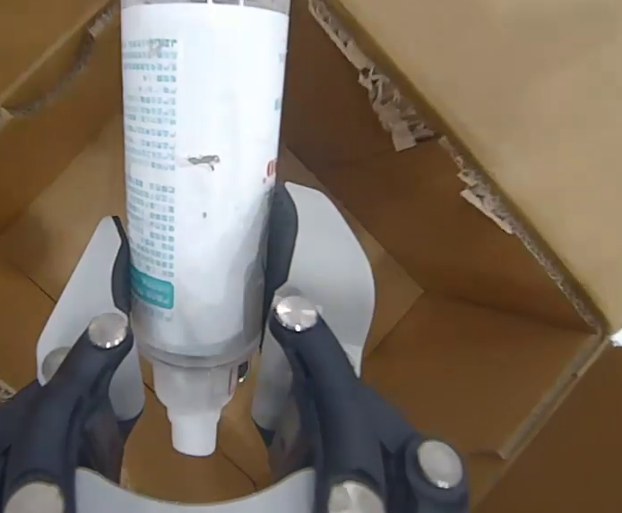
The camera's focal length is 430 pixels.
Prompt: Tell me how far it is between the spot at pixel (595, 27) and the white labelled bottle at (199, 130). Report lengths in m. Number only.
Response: 0.239

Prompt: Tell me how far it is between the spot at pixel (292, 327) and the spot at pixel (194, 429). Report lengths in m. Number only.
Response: 0.060

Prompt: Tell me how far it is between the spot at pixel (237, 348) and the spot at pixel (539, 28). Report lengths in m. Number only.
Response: 0.224

